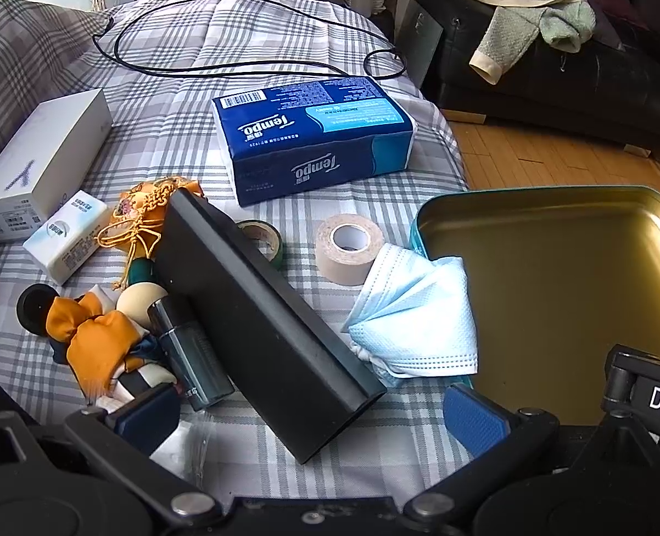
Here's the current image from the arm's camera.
The distance from the camera to pixel <581, 218> is 34.0 centimetres.
The distance separating pixel <581, 218> and pixel <14, 184> is roughly 52.0 centimetres.
Seen from the camera, pixel <476, 180> lies at a depth of 99.8 centimetres.
The distance of pixel <247, 418> from pixel <496, 297> is about 19.7 centimetres.
Pixel <179, 503> sits 5.6 centimetres from the camera.
As far as I can tell, pixel <14, 184> is 27.4 centimetres from the camera.
